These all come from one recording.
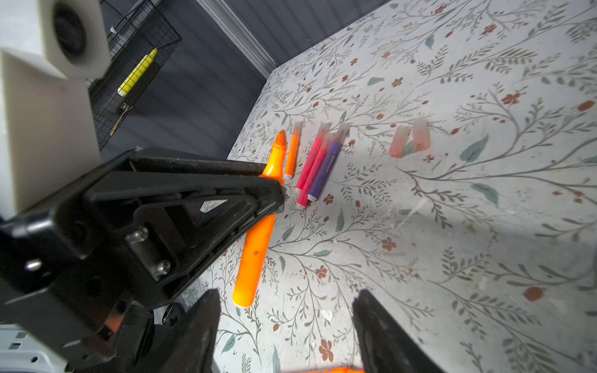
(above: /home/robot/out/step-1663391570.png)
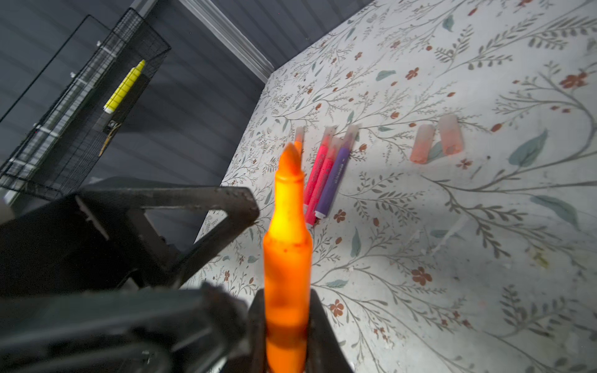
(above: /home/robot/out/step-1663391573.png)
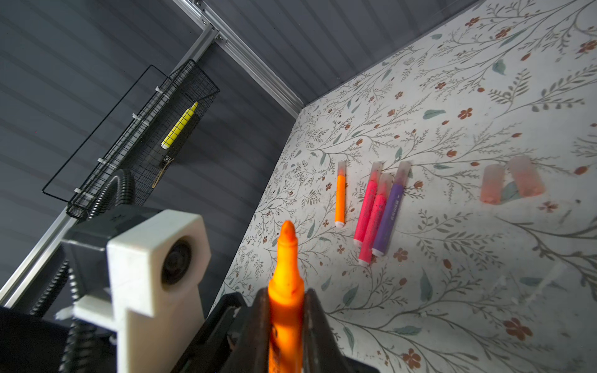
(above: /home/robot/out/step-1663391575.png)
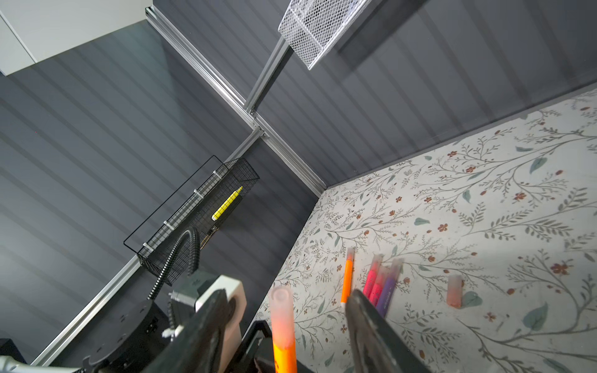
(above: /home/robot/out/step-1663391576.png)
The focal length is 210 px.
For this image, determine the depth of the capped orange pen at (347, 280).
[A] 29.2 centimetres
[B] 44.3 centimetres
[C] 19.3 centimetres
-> B
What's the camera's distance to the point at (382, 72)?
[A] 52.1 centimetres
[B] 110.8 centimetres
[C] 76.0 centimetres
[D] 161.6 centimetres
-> A
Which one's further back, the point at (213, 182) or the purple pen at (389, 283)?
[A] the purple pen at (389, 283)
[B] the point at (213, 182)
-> B
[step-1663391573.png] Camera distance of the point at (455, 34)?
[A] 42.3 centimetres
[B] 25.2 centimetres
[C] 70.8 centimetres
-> B
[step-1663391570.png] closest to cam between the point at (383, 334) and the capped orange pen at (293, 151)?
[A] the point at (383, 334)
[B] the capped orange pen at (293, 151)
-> A
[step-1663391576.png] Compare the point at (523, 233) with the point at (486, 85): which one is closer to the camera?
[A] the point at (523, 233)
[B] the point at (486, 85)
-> A
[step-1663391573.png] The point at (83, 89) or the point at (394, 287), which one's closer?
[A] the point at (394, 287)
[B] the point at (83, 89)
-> A
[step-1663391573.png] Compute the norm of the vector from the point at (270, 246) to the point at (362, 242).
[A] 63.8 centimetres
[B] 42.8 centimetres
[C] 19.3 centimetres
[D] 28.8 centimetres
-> C
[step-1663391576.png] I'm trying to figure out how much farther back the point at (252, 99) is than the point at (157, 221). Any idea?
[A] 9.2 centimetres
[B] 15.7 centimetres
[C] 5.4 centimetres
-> B
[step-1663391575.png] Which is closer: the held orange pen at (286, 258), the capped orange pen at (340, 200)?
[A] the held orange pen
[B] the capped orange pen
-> A
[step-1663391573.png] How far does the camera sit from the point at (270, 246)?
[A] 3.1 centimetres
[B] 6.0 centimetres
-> B
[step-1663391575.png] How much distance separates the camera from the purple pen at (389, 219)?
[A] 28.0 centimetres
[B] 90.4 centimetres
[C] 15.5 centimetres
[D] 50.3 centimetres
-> A
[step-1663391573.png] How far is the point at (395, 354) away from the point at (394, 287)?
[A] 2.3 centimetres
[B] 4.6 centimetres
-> B
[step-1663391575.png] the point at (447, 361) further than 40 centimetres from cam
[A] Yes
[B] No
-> B
